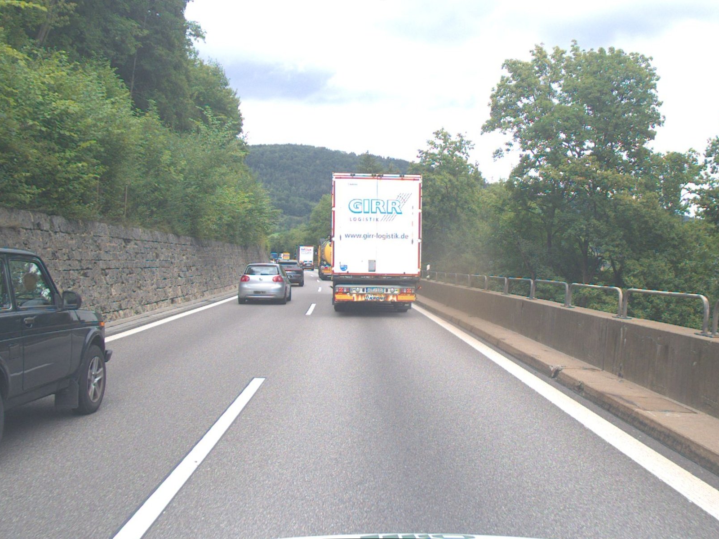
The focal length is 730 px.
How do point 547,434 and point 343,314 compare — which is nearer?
point 547,434

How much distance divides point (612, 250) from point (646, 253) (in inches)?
91.2

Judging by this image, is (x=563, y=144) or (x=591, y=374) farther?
(x=563, y=144)

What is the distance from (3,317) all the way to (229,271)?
33211 mm

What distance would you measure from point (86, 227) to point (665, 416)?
14.3m

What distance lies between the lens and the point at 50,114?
48.2 feet

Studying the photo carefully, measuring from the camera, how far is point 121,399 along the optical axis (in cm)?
808

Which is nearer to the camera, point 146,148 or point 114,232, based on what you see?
point 114,232

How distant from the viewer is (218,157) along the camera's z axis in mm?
30234

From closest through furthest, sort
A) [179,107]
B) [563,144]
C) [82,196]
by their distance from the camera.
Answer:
[82,196] < [563,144] < [179,107]

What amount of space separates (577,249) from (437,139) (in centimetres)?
2187

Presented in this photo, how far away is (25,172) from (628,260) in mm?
21990

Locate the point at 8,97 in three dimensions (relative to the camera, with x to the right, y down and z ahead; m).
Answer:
(-7.28, -3.40, 15.23)

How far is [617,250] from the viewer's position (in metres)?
27.7

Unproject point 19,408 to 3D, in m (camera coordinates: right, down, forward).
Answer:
(-2.70, 1.05, 5.86)

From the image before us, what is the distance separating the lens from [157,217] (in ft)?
81.4

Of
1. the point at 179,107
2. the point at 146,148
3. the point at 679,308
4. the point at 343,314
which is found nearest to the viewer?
the point at 343,314

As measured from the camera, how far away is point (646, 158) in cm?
2997

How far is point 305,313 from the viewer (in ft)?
71.5

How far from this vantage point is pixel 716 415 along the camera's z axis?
22.5ft

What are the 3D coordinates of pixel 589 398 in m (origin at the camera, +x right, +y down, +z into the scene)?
(2.67, 1.42, 8.36)

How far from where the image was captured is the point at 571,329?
11.7 m

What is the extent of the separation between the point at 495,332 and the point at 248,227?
1334 inches
